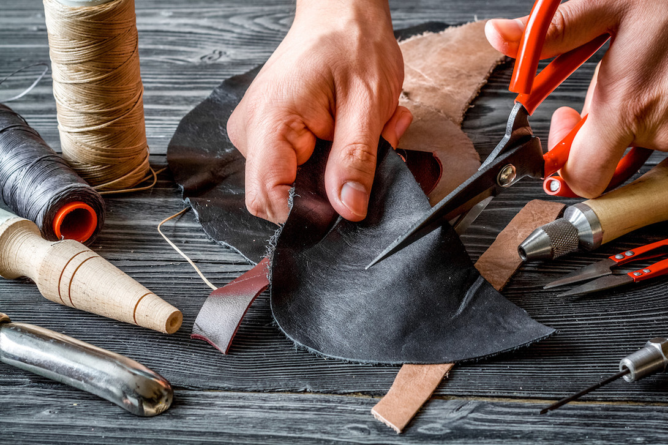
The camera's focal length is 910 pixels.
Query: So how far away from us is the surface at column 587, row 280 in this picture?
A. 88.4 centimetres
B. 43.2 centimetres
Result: B. 43.2 centimetres
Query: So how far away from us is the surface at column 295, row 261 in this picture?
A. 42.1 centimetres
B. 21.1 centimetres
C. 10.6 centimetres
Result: A. 42.1 centimetres
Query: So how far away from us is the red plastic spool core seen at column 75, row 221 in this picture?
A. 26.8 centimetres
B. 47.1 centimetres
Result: B. 47.1 centimetres
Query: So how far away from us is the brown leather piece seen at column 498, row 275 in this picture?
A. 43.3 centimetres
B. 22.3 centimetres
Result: A. 43.3 centimetres
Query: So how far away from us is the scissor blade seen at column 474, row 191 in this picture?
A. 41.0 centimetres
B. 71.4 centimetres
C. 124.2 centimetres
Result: A. 41.0 centimetres
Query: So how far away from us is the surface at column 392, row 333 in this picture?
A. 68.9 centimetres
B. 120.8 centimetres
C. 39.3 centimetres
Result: C. 39.3 centimetres
